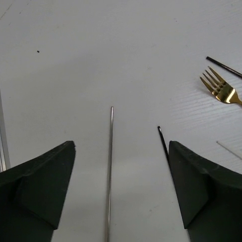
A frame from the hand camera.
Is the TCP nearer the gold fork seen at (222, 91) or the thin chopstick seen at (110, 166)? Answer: the thin chopstick
